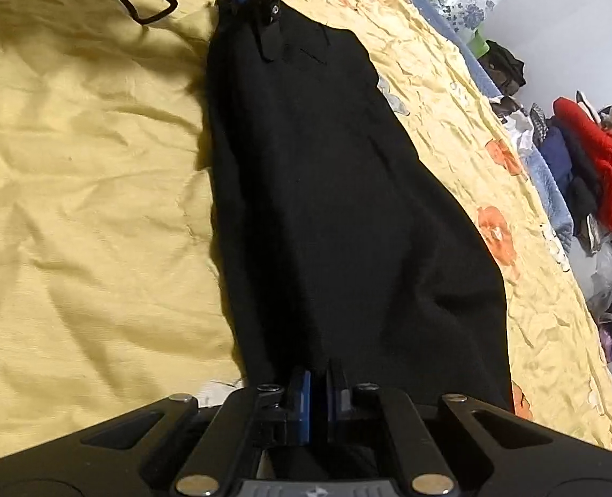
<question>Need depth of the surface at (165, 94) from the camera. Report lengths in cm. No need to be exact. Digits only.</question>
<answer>20</answer>
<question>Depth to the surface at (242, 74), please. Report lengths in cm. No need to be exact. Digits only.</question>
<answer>22</answer>
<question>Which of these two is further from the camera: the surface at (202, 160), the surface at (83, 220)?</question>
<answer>surface at (202, 160)</answer>
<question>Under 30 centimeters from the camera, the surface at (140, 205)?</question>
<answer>Yes.</answer>
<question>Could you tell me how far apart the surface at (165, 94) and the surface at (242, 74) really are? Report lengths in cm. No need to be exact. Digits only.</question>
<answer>5</answer>
